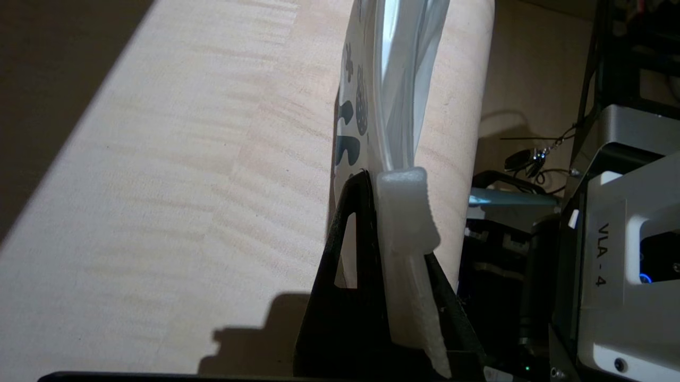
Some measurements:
Operator: What distance is pixel x=91, y=241 from the camera at?
Options: 101 mm | 151 mm
Robot: 151 mm
Operator: Need the closer of pixel x=256, y=345 and pixel x=595, y=366 to the camera.
Options: pixel x=595, y=366 | pixel x=256, y=345
Robot: pixel x=256, y=345
Operator: Camera-wise, pixel x=296, y=318 or pixel x=226, y=105, which is closer?
Options: pixel x=296, y=318 | pixel x=226, y=105
Robot: pixel x=296, y=318
Operator: the camera and pixel x=147, y=235 more than 400 mm apart?
Options: Yes | No
Robot: No
Operator: Camera distance of pixel x=67, y=336?
Options: 366 mm | 226 mm | 139 mm | 593 mm
Robot: 139 mm
Operator: Tell me how far it is between pixel x=296, y=318 and pixel x=67, y=336.
Options: 11 mm | 23 mm | 94 mm | 46 mm
Robot: 94 mm
Operator: Determine the distance from pixel x=226, y=105 to pixel x=595, y=366.
Options: 690 mm | 346 mm
Robot: 346 mm
